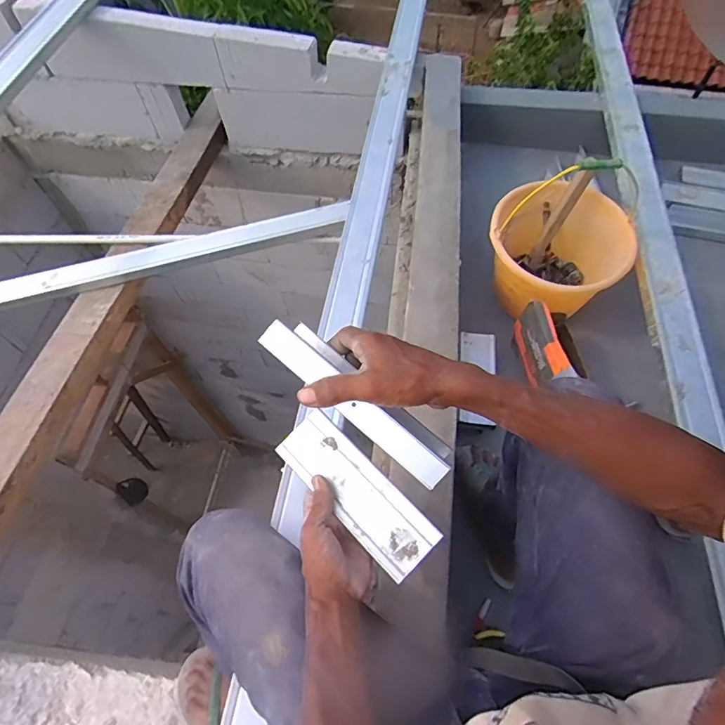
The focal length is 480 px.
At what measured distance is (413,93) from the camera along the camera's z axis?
131.5 centimetres

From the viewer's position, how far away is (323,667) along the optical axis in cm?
45.1

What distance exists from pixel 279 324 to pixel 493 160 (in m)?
1.057

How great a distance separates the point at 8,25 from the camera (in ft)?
4.618

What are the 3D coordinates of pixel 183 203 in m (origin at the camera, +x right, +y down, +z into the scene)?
(-0.567, -0.502, 1.510)

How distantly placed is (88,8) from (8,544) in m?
2.089

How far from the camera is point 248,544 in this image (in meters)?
0.597

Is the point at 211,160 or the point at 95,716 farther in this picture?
the point at 211,160

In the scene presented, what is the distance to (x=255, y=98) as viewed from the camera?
1.474m

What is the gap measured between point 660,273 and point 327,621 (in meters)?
0.892

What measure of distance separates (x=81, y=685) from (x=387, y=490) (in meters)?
0.805

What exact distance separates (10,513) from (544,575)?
2402mm

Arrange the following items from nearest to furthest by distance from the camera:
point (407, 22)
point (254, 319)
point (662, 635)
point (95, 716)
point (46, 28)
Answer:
point (662, 635) → point (95, 716) → point (46, 28) → point (407, 22) → point (254, 319)

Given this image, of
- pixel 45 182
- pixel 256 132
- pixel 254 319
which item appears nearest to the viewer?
pixel 256 132

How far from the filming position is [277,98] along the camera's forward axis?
1.465 metres

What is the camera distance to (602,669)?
1.524 ft

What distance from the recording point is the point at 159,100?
154.6cm

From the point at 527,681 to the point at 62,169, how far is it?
2.163 m

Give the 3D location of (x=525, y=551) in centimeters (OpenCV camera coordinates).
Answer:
(17.7, 20.6, 51.9)

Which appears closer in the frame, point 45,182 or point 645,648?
point 645,648

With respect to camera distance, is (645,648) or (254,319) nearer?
(645,648)

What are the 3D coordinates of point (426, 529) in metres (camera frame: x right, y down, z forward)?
(0.072, 0.189, 0.540)

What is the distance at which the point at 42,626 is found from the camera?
219.2cm
